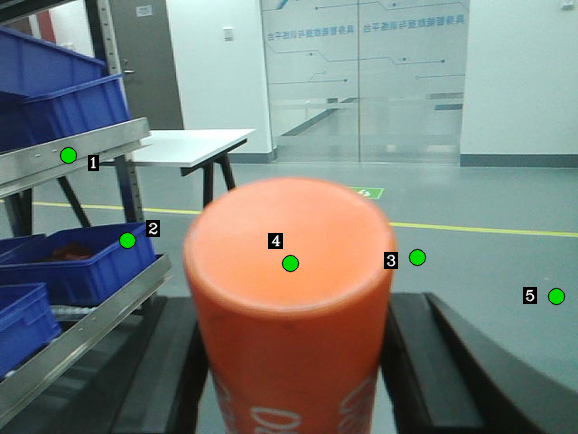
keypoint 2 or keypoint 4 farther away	keypoint 2
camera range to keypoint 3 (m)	2.60
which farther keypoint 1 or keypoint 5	keypoint 5
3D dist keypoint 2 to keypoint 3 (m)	1.74
